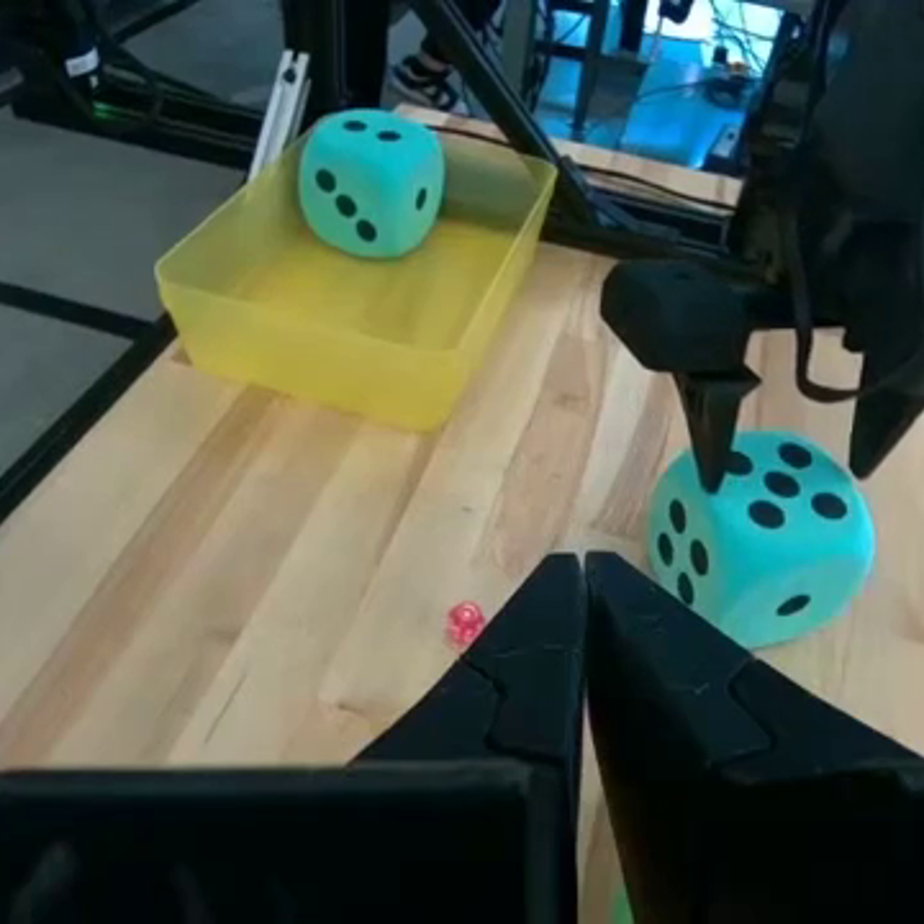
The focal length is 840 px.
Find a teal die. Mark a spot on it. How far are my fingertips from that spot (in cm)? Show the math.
Where the fingertips would meet: at (599, 601), depth ≈ 10.9 cm
Teal die: at (761, 547), depth ≈ 36.1 cm
Forward = object depth − fingertip depth = 36.1 − 10.9 = 25.2 cm
Right of the fingertips ≈ 9.4 cm
Down from the fingertips ≈ 2.0 cm
Total distance = √(forward² + right² + down²) = √(25.2² + 9.4² + 2.0²) = 27.0 cm
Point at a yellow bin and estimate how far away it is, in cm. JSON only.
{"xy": [360, 306], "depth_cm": 58.1}
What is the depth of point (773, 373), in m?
0.585
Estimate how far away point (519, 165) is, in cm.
63.5
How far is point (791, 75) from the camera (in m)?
0.524
